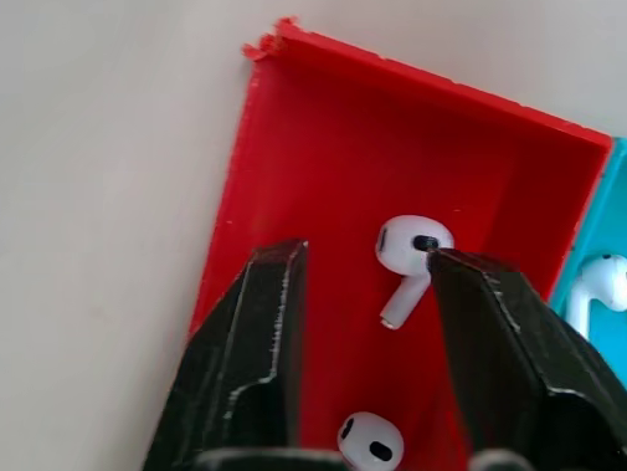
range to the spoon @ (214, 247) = no spoon in this image
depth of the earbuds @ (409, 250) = 12.1 cm
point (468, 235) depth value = 13.3 cm
